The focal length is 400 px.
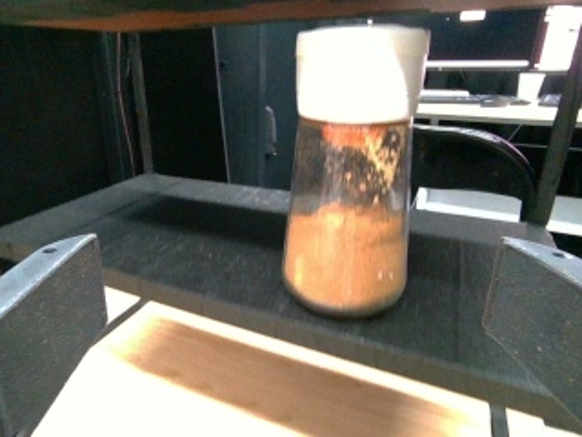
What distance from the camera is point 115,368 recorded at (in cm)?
38.3

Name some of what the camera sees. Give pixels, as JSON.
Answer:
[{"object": "spice jar", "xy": [350, 173]}]

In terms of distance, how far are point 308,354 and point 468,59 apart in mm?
1611

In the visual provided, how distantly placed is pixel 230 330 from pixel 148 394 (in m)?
0.114

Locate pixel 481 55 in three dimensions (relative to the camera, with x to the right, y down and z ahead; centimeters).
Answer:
(74.6, -64.4, 162.2)

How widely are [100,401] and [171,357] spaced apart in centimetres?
7.8

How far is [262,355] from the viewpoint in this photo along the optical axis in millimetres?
410

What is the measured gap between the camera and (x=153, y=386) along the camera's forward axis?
0.364 meters

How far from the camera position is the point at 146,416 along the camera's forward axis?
0.335 m

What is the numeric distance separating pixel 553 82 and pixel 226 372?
5.517 feet

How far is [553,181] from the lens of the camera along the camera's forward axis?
14.96 inches

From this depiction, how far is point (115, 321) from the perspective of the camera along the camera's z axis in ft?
1.483

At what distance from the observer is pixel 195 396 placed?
0.358 meters

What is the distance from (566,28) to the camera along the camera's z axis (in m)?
1.503

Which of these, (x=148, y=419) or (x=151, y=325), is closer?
(x=148, y=419)

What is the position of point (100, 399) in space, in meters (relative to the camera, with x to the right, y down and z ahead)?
(-0.175, 0.166, 0.348)
